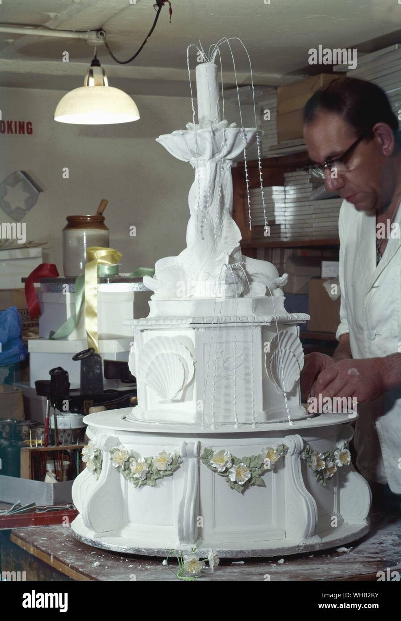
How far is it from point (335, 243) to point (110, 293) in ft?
4.03

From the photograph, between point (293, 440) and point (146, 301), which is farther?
point (146, 301)

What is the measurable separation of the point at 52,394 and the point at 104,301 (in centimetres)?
61

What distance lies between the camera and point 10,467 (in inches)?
98.1

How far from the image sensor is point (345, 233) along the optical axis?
7.25 ft

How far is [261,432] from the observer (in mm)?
1672

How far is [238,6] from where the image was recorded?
121 inches

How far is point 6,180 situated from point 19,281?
65 cm

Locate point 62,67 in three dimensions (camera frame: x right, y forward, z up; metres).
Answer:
(-0.67, 3.85, 1.18)

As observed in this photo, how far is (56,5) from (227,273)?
5.84 feet

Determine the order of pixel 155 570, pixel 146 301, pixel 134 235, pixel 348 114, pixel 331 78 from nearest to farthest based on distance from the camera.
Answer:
pixel 155 570 → pixel 348 114 → pixel 146 301 → pixel 331 78 → pixel 134 235

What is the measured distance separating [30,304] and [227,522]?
210 cm

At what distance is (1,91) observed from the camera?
423cm

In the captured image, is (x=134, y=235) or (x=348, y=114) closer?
(x=348, y=114)

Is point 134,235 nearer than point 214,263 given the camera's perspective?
No

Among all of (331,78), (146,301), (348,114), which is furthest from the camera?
(331,78)

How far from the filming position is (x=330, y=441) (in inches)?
70.4

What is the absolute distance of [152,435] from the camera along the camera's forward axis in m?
1.70

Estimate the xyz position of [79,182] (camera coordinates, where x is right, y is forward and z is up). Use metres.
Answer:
(-0.67, 4.40, 0.71)

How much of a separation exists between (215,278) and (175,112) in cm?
305

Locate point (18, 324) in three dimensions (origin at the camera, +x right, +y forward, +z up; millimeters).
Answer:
(-774, 3359, -58)

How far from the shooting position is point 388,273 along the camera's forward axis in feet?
6.53

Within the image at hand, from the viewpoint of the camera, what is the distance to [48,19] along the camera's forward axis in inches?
127
